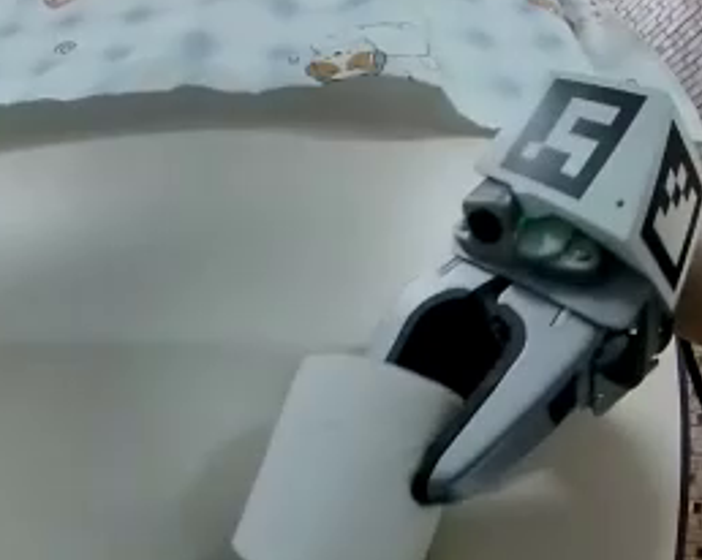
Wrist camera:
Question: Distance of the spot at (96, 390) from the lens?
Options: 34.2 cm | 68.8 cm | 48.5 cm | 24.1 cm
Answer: 24.1 cm

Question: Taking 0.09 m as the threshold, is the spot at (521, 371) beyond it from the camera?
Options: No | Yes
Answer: Yes

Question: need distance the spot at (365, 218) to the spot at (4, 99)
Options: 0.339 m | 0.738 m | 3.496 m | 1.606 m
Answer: 0.339 m

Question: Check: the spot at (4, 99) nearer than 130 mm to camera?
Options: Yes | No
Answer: No

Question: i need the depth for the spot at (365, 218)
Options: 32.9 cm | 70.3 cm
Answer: 32.9 cm

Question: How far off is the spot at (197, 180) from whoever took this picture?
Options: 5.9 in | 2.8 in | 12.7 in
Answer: 12.7 in

